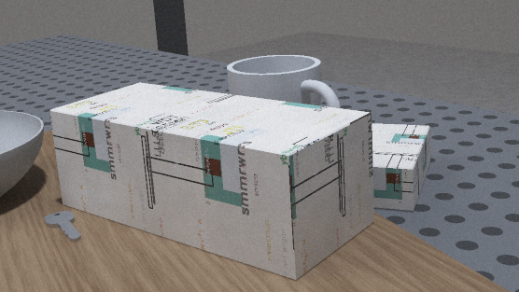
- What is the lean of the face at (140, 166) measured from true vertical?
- 0°.
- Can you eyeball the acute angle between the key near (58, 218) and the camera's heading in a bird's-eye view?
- 29°.
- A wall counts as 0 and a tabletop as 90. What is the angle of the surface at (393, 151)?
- 90°.
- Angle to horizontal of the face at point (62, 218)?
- 1°.
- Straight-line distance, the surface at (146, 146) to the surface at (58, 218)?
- 0.096m.
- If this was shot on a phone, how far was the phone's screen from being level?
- 72°.
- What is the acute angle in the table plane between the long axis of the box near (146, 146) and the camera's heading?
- 52°.
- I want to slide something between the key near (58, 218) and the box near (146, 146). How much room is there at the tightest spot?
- 0.009m.
